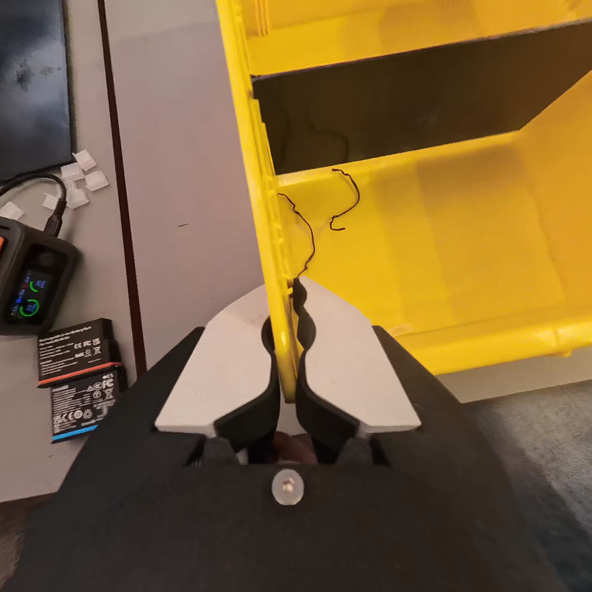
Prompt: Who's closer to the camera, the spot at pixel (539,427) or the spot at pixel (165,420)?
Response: the spot at pixel (165,420)

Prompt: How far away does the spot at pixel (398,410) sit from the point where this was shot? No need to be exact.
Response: 7 centimetres

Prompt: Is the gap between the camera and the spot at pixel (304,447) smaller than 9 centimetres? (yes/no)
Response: no

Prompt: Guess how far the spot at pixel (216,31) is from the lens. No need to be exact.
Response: 23 centimetres

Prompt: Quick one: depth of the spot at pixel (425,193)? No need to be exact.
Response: 20 centimetres

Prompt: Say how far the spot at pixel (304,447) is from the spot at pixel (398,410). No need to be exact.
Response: 15 centimetres

